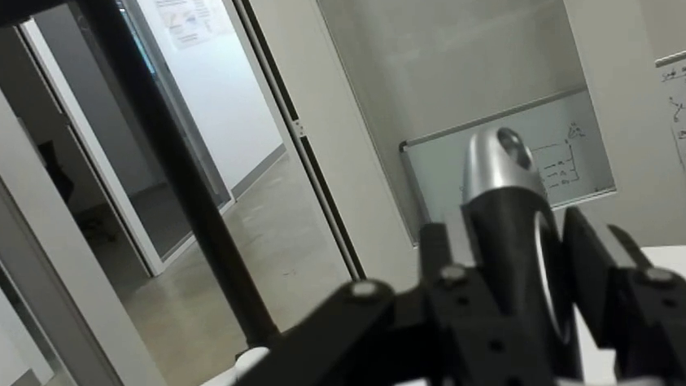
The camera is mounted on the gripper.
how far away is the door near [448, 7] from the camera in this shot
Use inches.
about 61.5 inches

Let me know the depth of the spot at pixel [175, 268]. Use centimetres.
about 386.0 centimetres

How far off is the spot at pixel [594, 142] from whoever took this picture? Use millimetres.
about 1640 millimetres

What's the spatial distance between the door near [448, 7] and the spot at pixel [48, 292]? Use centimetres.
about 117.1 centimetres

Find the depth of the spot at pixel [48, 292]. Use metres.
about 0.821 metres

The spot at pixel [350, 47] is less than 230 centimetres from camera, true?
yes

